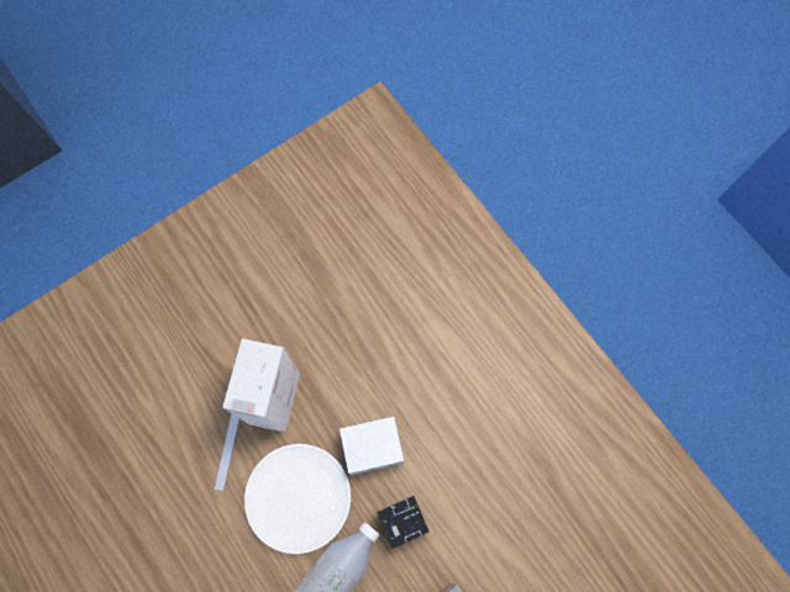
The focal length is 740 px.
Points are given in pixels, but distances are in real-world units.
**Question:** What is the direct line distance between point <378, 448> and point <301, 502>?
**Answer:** About 15.4cm

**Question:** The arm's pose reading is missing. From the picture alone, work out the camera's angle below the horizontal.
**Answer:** About 73 deg

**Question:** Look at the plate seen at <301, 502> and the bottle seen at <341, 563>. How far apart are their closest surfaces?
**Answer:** About 0.9cm

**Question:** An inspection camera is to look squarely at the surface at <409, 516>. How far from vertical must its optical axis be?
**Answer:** About 0 deg

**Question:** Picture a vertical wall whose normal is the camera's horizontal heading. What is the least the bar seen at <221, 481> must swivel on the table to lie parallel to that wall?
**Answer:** About 81 deg

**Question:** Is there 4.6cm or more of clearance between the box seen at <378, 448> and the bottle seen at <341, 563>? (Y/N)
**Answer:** Y

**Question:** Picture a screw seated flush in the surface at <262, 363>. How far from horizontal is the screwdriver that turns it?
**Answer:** About 90 deg

